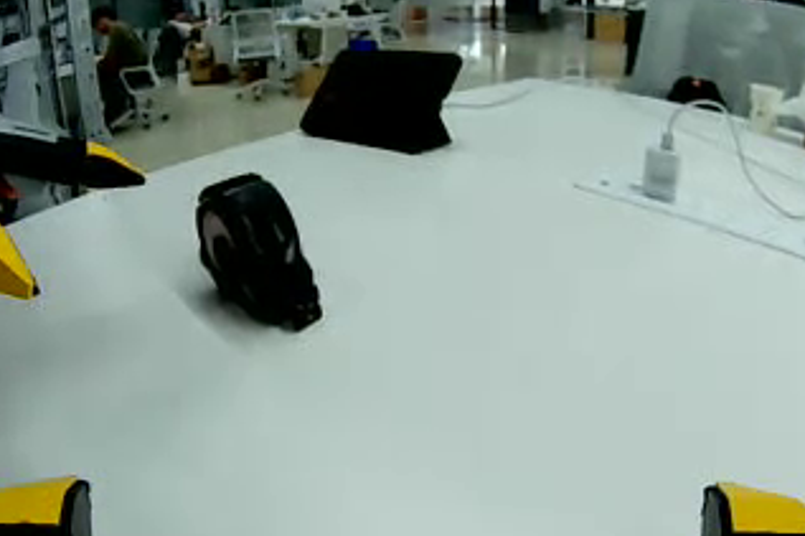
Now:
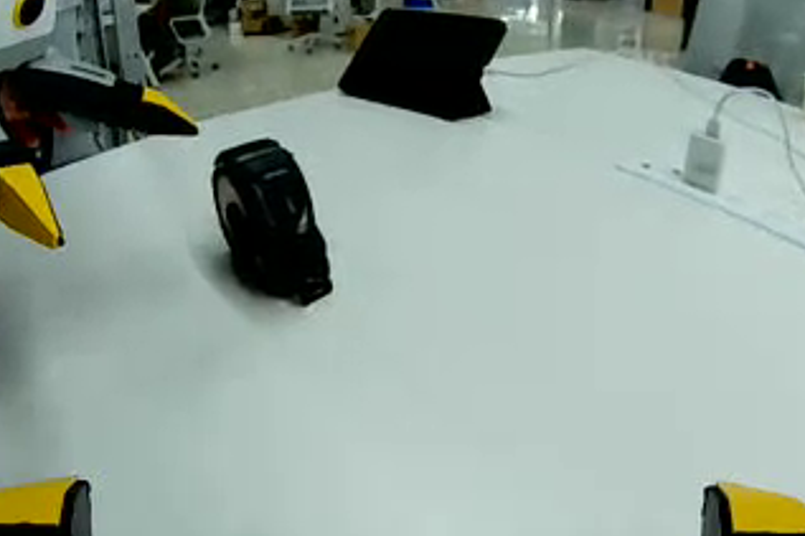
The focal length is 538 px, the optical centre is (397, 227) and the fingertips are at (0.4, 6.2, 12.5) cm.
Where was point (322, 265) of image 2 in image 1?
[311, 292]
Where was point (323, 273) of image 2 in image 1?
[313, 299]
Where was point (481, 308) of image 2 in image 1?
[465, 322]
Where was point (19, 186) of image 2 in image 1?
out of view
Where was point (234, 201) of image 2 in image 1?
[222, 234]
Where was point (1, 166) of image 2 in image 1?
out of view
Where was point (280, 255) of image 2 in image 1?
[269, 283]
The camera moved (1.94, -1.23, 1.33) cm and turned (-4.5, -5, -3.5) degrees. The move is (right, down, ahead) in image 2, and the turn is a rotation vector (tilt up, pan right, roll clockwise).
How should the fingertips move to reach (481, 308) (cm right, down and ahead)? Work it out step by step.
Match in image 1: (465, 322)
Lens distortion: small
Corrected for the turn = (465, 322) rotated by (4.5, 5, 3.5) degrees = (508, 285)
Parallax in x = 508 - 481 = 27 px
Pixels from centre = 508 - 397 = 111 px
Depth = (focal length * move right - pixels from centre * move ahead) / parallax = (538 * 1.94 - 111 * 1.33) / 27 = (1043.72 - 147.63) / 27 = 896.09 / 27 = 33.2 cm
Right of the camera = (x - centre x) * depth / focal length = (481 - 397) * 33.2 / 538 = 5.2 cm
Down from the camera = (y - centre y) * depth / focal length = (308 - 227) * 33.2 / 538 = 5.0 cm
From the fingertips = (right, down, depth) - fingertips = (5.2, 5.0, 33.2) - (0.4, 6.2, 12.5) = (4.8, -1.2, 20.7) cm
Would closing now pinch that exact spot? no
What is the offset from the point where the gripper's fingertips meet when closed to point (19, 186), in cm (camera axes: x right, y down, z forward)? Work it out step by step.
Match in image 1: out of view, so can't triangulate
Estimated depth ≈ 21.7 cm
Right of the camera ≈ -18.7 cm
Down from the camera ≈ -2.0 cm
From the fingertips = (right, down, depth) - fingertips = (-18.7, -2.0, 21.7) - (0.4, 6.2, 12.5) = (-19.1, -8.2, 9.2) cm
Would closing now pinch that exact spot? no
